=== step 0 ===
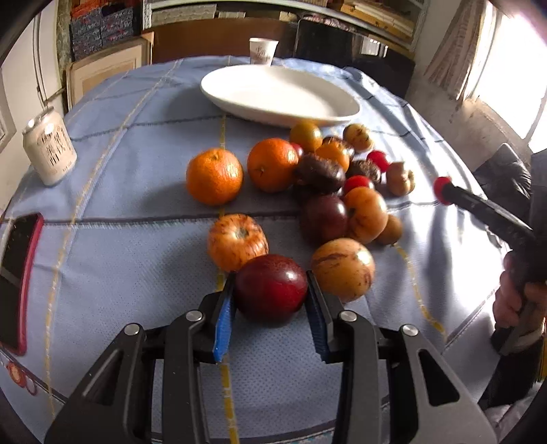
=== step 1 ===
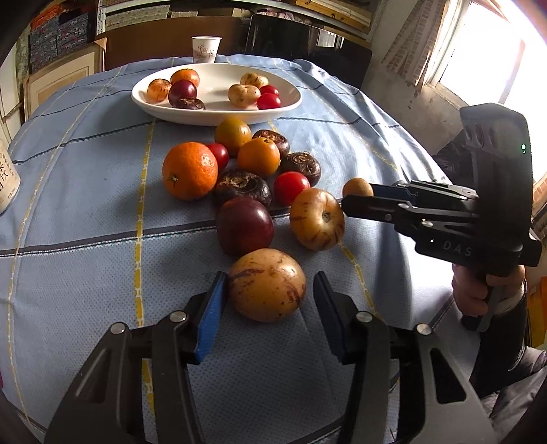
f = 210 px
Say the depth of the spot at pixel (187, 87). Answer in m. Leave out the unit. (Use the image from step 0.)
0.321
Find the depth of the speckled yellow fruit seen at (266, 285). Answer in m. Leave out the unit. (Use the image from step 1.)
0.104
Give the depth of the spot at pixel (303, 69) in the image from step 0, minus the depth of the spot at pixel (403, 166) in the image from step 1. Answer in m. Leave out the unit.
0.196
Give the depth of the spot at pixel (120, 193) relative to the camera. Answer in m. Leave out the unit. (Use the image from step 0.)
0.167
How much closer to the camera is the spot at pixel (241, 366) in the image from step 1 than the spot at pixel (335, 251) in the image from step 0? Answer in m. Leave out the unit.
0.025
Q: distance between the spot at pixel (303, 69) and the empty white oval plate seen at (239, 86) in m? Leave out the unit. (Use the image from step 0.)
0.313
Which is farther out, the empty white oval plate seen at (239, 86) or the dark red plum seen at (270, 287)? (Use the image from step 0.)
empty white oval plate
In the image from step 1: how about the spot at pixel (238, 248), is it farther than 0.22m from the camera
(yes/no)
No
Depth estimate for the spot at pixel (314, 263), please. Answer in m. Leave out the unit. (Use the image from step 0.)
0.133
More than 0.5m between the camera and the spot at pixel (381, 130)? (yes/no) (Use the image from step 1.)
No
